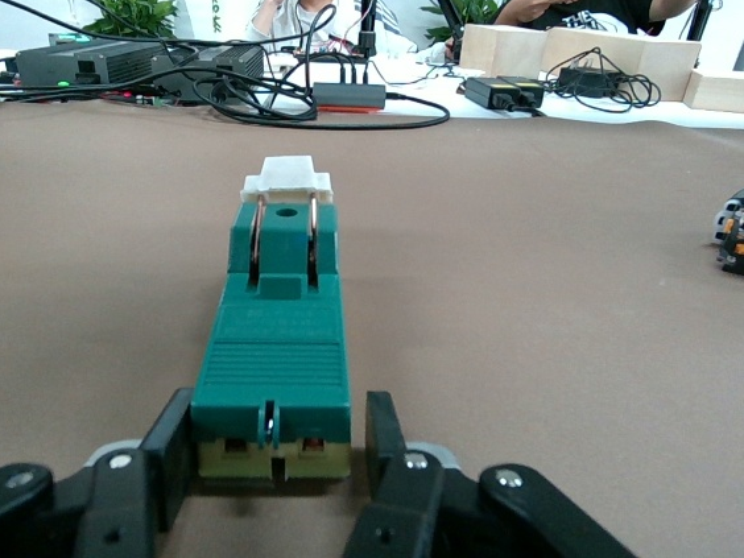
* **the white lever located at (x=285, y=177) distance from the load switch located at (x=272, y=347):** 9 centimeters
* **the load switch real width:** 4 centimeters
